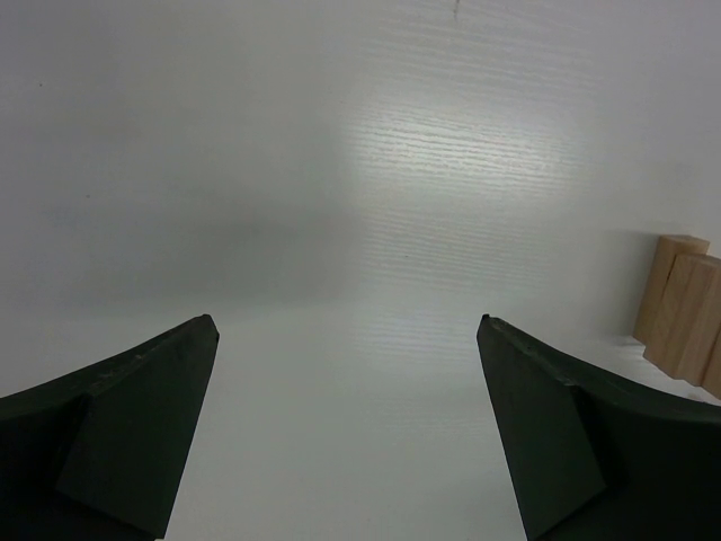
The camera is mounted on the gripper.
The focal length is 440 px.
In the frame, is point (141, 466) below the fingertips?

Yes.

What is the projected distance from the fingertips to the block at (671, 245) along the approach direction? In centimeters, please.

Close to 10.9 cm.

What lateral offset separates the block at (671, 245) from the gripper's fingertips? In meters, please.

Looks like 0.204 m right.

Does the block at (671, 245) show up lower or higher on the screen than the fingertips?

In the 2D image, the block at (671, 245) appears higher than the fingertips.

